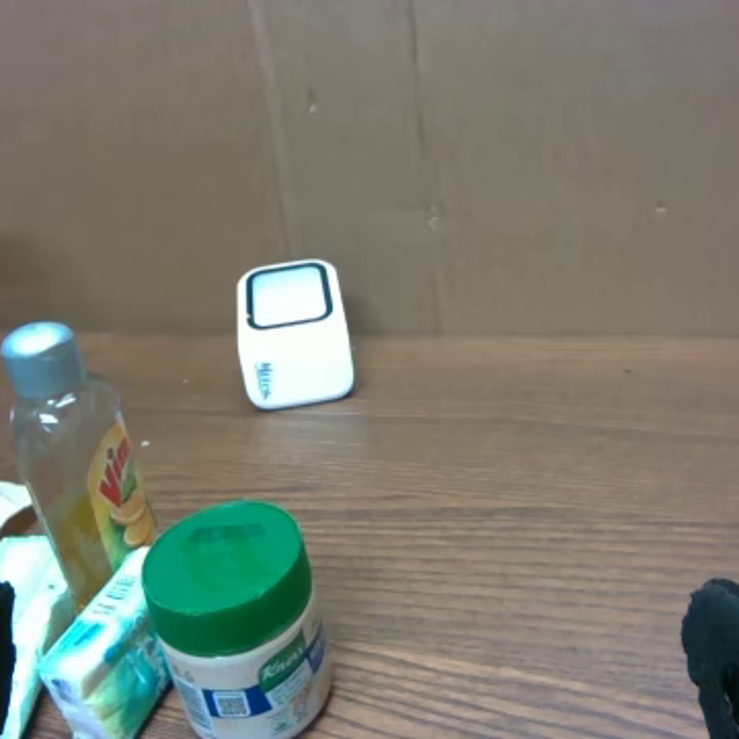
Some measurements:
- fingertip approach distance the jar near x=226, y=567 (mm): 134
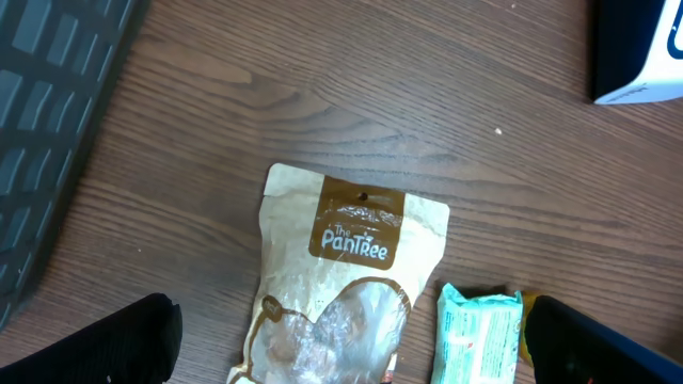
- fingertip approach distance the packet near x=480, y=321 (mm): 142
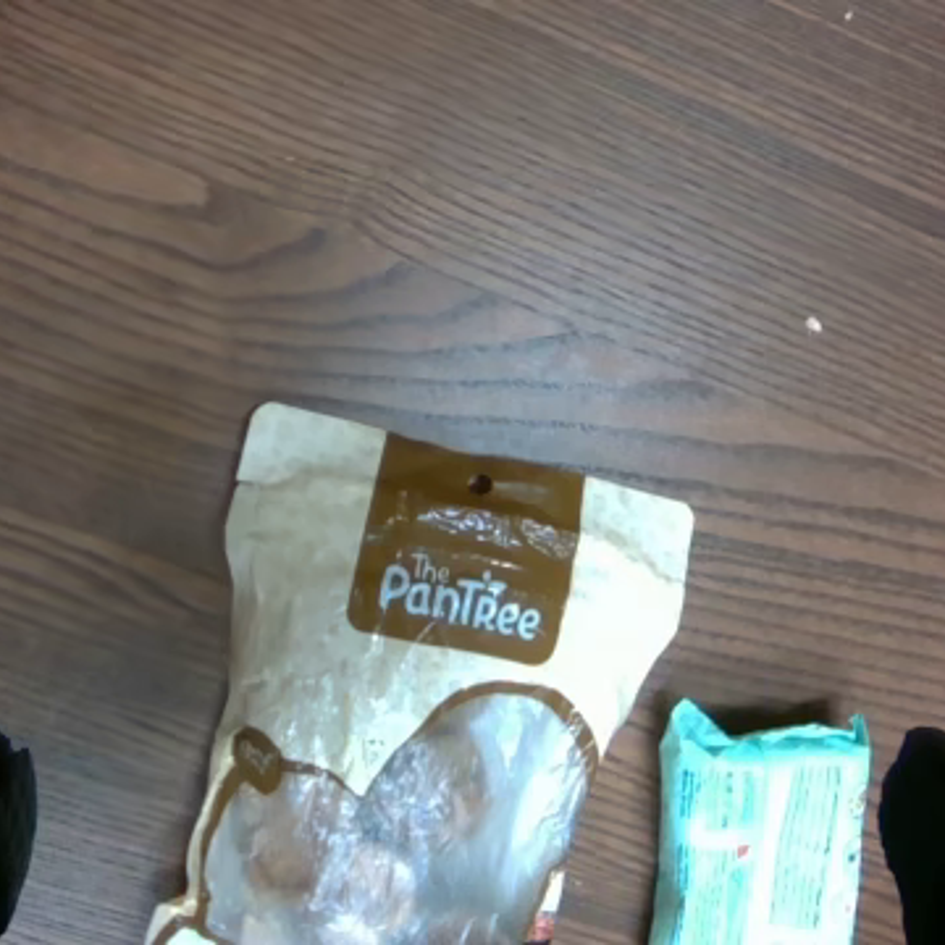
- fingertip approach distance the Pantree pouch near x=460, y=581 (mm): 157
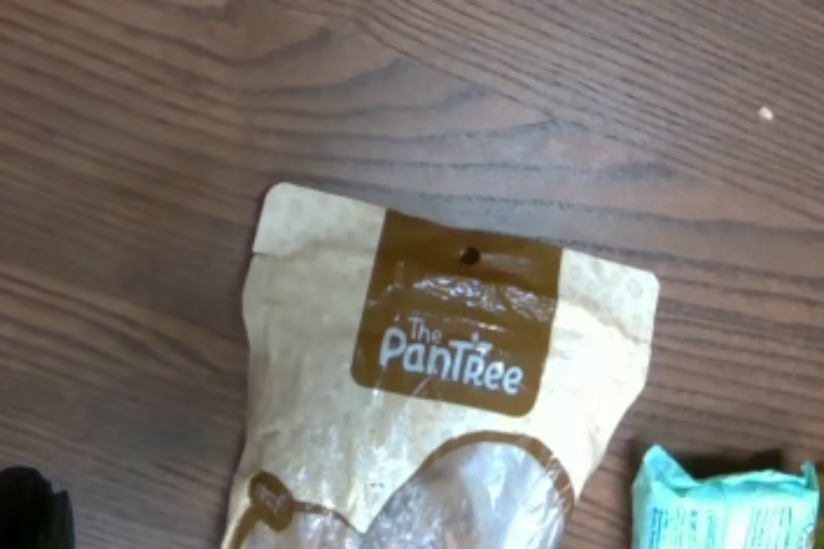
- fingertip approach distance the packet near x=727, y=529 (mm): 142
